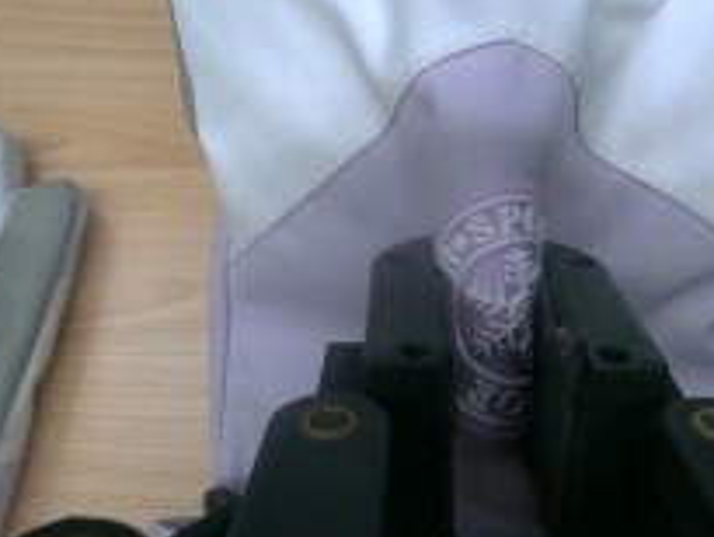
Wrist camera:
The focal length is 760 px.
Checking: how far is pixel (x=412, y=462) from my camera right now?
a. 4.7 inches
b. 3.0 inches
c. 7.2 inches
d. 1.9 inches
b
Looking at this photo, is pixel (x=517, y=148) farther from the camera than pixel (x=113, y=238)?
a. No
b. Yes
a
What's the 3D distance pixel (x=113, y=238) to pixel (x=412, y=462)?
a. 9.0 inches
b. 19.0 inches
a
Compute the norm of the vector from pixel (x=517, y=148) to pixel (x=684, y=92).
a. 1.0 inches
b. 2.0 inches
c. 1.4 inches
c
